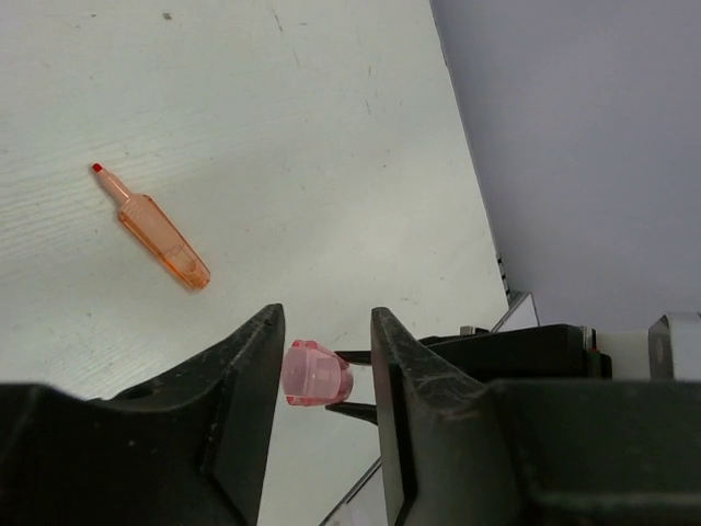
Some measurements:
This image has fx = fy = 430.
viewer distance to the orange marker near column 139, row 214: 31 cm
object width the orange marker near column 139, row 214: 3 cm
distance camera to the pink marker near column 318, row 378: 18 cm
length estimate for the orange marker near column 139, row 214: 12 cm
